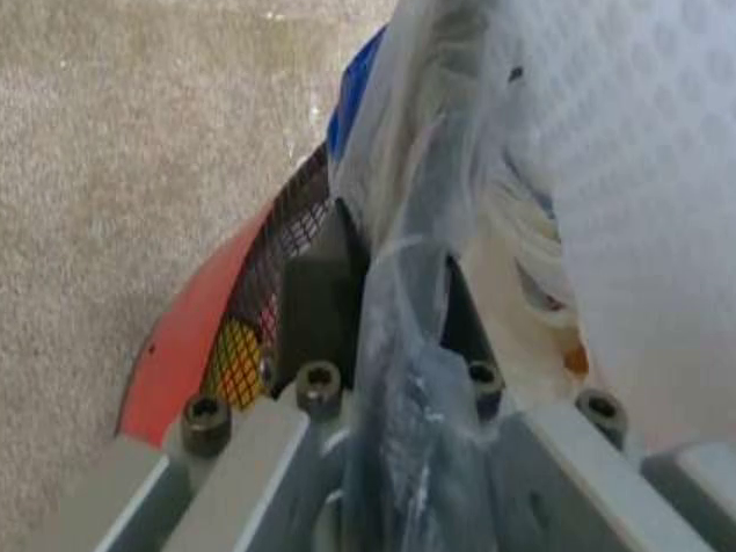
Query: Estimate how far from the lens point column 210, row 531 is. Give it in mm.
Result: 68mm
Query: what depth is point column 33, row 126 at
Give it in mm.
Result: 335mm
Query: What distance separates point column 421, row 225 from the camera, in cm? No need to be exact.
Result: 11cm
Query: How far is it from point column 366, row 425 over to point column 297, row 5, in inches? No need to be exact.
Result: 19in
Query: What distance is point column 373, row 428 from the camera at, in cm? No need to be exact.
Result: 10cm
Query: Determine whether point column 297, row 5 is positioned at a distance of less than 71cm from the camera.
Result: Yes
